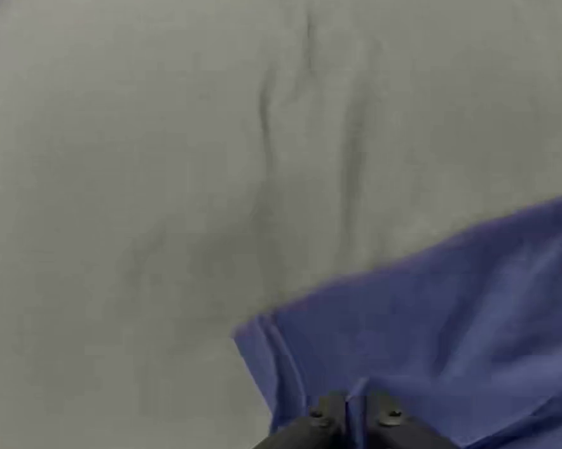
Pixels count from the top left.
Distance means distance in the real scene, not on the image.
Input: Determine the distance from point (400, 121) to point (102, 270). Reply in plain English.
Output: About 27.2 centimeters.
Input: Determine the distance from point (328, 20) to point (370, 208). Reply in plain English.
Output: About 25.8 centimeters.
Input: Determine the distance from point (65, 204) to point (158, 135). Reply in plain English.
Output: About 10.6 centimeters.
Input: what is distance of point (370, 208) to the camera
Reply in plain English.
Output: Maybe 25.0 centimeters.
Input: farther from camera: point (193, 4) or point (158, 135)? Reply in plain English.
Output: The farther one is point (193, 4).
